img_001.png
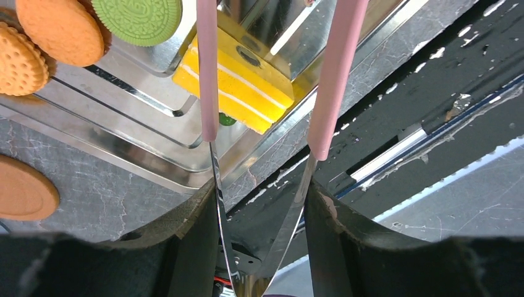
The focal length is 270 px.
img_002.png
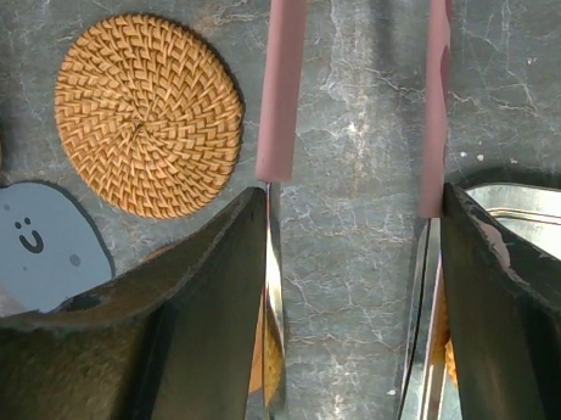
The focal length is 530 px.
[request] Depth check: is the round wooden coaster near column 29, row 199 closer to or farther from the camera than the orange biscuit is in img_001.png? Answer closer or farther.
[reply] farther
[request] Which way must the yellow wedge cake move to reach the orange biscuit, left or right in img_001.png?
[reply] left
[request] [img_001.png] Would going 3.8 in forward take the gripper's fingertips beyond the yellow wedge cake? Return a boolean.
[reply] true
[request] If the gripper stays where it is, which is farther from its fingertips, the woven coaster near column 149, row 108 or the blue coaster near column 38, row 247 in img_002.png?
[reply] the blue coaster
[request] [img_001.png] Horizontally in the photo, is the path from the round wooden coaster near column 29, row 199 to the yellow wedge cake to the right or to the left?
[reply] right
